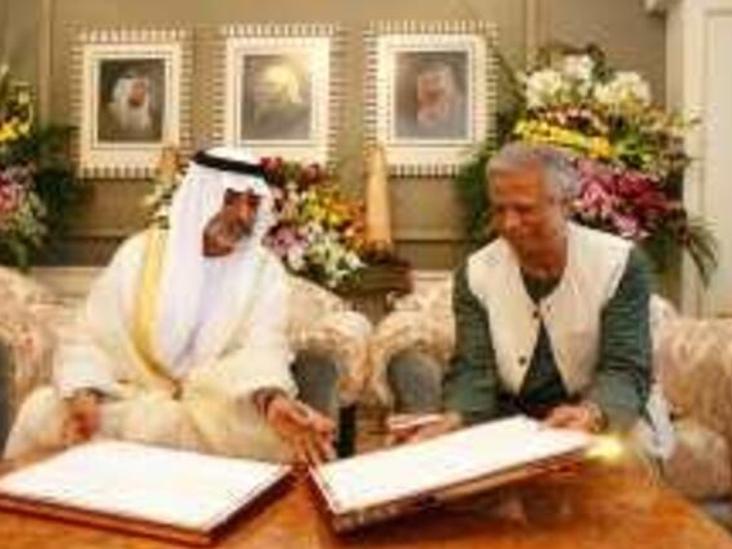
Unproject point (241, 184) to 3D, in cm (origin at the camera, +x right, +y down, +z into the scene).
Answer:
(-35, -26, 314)

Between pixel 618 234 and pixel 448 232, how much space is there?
4.06ft

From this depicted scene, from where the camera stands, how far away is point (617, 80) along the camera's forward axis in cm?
523

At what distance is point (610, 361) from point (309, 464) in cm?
87

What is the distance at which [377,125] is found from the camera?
5.99 m

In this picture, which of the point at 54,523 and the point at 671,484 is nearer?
the point at 54,523

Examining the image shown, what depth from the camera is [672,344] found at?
13.1 ft

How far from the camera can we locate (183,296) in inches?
126

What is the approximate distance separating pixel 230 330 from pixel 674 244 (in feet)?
9.59

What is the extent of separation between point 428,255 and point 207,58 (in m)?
1.66

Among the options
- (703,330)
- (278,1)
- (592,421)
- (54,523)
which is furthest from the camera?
(278,1)

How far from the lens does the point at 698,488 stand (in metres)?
3.42

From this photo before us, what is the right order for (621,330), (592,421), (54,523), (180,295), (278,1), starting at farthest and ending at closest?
(278,1) → (180,295) → (621,330) → (592,421) → (54,523)

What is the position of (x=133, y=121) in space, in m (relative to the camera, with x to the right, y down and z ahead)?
(-1.30, -0.86, 6.17)

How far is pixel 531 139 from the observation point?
515cm

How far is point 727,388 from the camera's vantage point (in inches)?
137

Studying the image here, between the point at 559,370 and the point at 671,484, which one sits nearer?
the point at 559,370

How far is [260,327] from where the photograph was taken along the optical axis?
322 cm

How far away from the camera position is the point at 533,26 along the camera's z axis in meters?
5.90

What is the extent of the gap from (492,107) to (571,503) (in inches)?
170

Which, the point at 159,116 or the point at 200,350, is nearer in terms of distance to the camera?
the point at 200,350

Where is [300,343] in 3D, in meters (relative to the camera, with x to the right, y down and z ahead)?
(-0.20, 0.21, 3.46)

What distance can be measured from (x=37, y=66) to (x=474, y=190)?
2.63 meters
